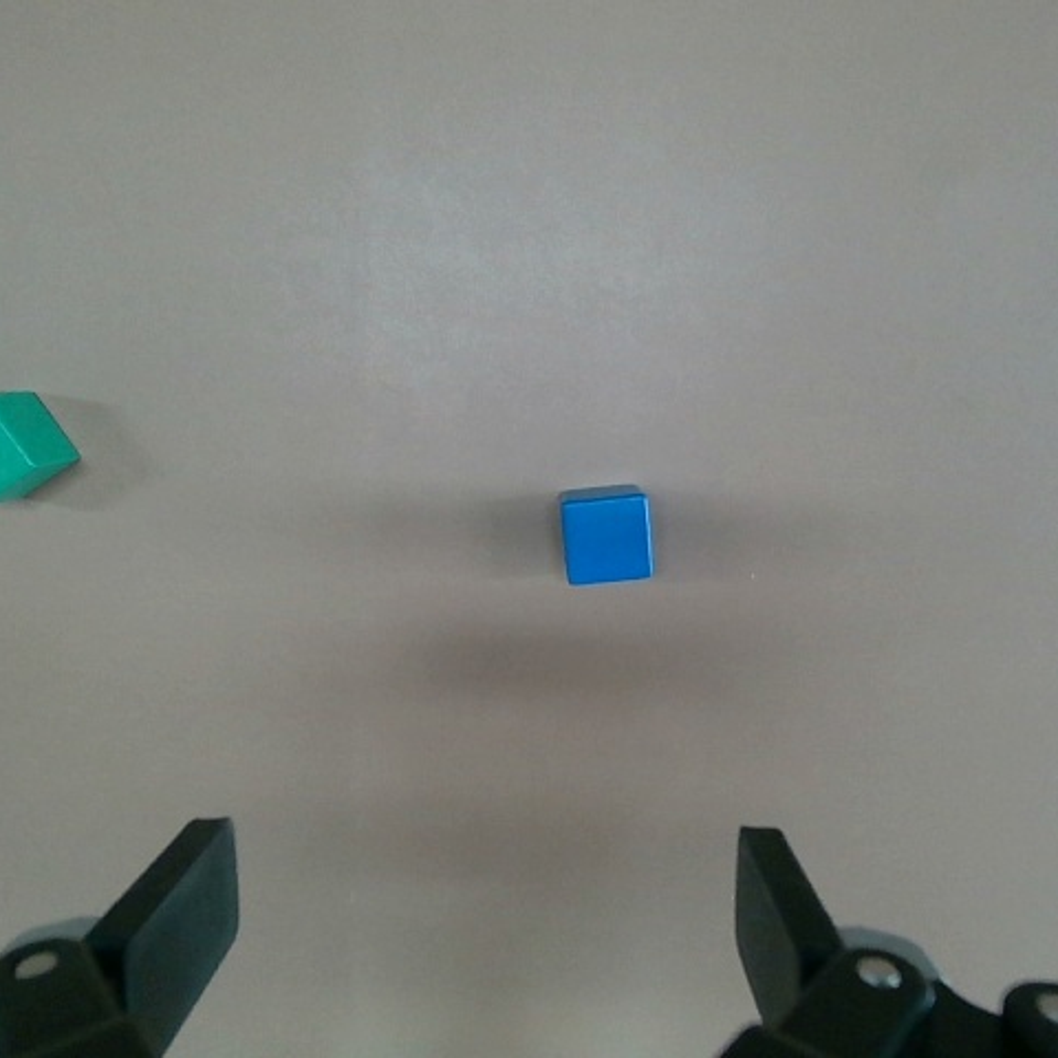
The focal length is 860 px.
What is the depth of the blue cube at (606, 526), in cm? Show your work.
Actual span ≈ 5.7 cm
Opposite edges: (602, 487), (612, 583)
Span in pixels = √((612 - 602)² + (583 - 487)²) = 97 px
Depth = focal length · actual span / span in pixels = 860 · 5.7 / 97 = 50.5 cm
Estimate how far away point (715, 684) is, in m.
0.563
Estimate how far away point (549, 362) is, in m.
0.521
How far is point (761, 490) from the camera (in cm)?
53.8
